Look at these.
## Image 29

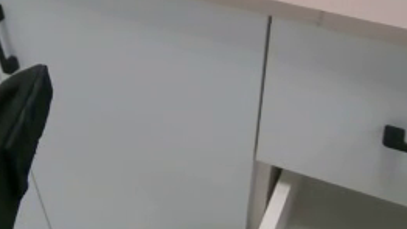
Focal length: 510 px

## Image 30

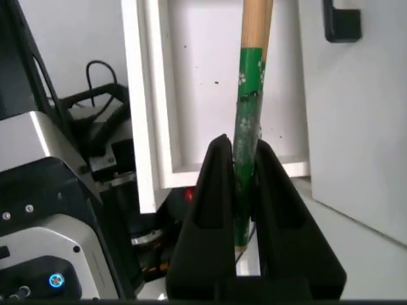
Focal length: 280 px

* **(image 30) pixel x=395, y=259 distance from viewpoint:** 166 millimetres
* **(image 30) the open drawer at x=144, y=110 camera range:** 313 millimetres
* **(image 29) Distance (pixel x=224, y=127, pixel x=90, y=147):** 226 millimetres
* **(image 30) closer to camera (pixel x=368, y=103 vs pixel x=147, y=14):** pixel x=368, y=103
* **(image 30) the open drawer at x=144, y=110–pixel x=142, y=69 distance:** 44 millimetres
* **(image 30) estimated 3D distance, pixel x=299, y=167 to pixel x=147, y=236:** 421 millimetres
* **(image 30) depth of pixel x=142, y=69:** 307 millimetres
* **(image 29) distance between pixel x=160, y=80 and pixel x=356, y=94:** 224 millimetres
